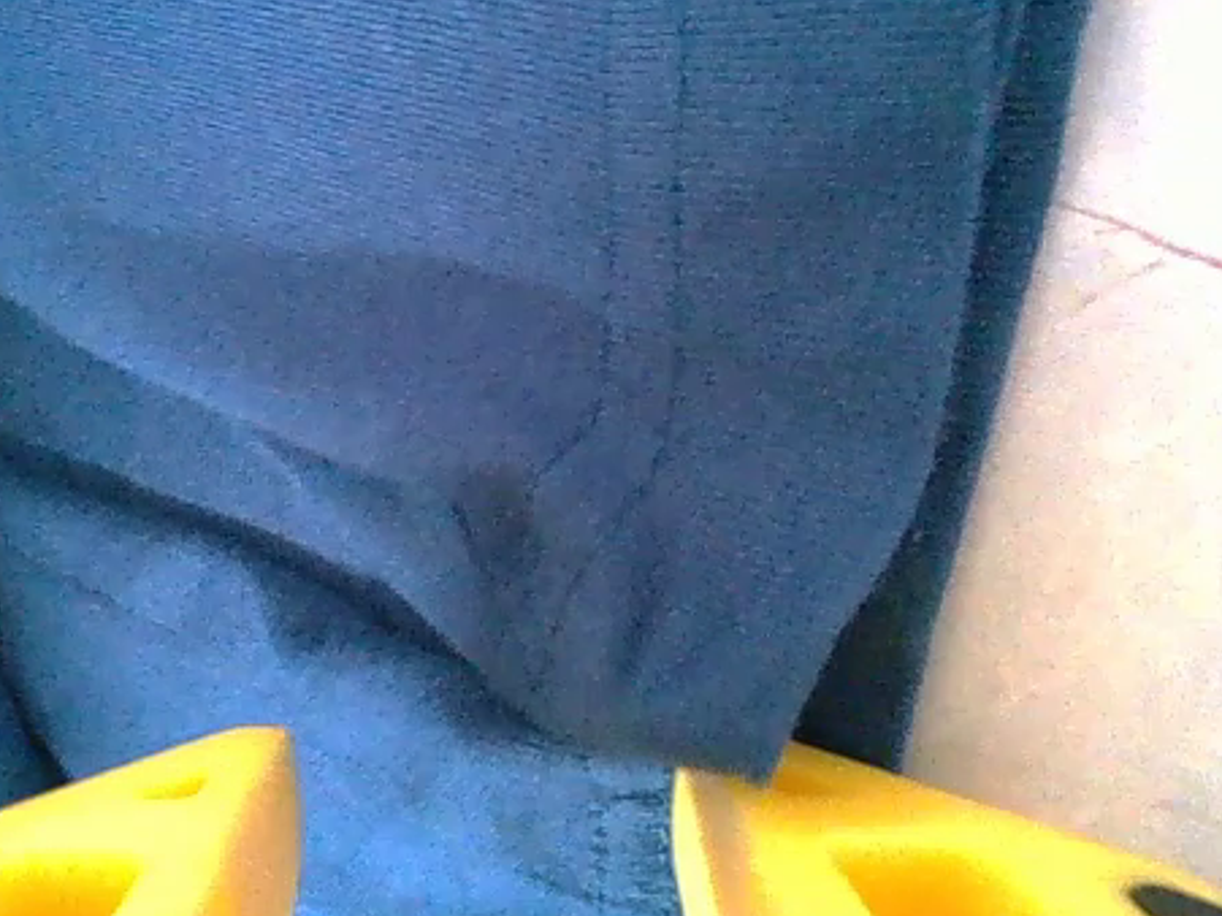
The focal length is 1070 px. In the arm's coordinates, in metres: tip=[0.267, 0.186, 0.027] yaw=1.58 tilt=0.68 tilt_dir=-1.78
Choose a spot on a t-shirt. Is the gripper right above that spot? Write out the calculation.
T-shirt: pixel (426, 134)
Going straight down, the gripper lands at: (536, 736)
Offset right in the image ≈ -0.007 m
Offset up in the image ≈ 0.055 m
Image right, in the arm's axes = (cos(yaw), sin(yaw)) = (cos(1.58), sin(1.58)) = (-0.009, 1.000)
Image up, in the arm's axes = (-sin(yaw), cos(yaw)) = (-1.000, -0.009)
Move = offset right * image right + offset up * image up = -0.007 * (-0.009, 1.000) + 0.055 * (-1.000, -0.009) = (-0.055, -0.007) m
Target = tip + move = (0.267, 0.186) + (-0.055, -0.007) = (0.212, 0.179) m
Distance to move = sqrt((-0.055)^2 + (-0.007)^2) = 0.055 m
Lined up (within 0.02 m)? 0.055 >= 0.02, so no
